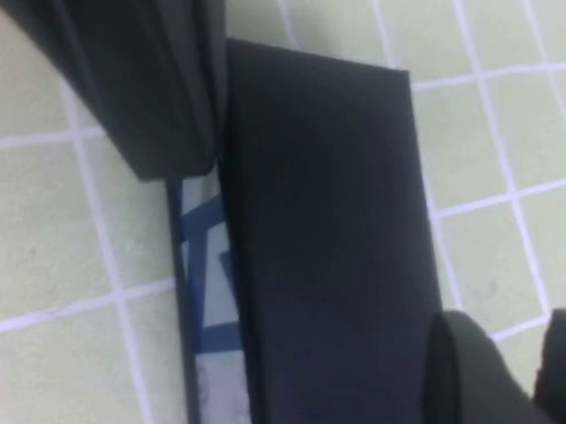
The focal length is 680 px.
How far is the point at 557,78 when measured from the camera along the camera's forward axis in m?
0.30

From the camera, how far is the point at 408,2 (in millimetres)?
271

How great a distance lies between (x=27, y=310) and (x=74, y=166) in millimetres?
42

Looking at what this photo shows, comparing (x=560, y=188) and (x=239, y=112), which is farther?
(x=560, y=188)

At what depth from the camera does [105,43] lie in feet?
0.43

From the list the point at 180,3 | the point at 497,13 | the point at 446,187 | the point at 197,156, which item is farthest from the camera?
the point at 497,13

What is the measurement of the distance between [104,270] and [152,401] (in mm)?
39

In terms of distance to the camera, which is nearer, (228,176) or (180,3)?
(180,3)

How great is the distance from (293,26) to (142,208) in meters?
0.09

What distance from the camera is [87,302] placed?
0.611 feet

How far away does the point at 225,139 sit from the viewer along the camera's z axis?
0.563ft

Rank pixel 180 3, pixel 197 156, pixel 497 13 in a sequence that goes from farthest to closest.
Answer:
pixel 497 13 > pixel 197 156 > pixel 180 3

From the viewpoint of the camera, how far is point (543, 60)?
296 mm

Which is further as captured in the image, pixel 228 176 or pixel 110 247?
pixel 110 247

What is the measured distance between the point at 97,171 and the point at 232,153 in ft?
0.15

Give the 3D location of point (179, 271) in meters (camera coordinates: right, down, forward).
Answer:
(-0.030, 0.018, 0.200)

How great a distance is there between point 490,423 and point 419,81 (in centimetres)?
20.7

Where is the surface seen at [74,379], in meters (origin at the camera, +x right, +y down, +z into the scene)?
(-0.056, 0.045, 0.180)

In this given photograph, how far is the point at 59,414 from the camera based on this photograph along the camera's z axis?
0.580 feet

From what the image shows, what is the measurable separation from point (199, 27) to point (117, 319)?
8.8 centimetres

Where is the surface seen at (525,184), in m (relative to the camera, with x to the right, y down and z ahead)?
(0.094, -0.010, 0.273)

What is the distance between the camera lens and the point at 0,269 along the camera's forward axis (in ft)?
0.58

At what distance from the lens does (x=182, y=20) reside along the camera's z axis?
0.440ft
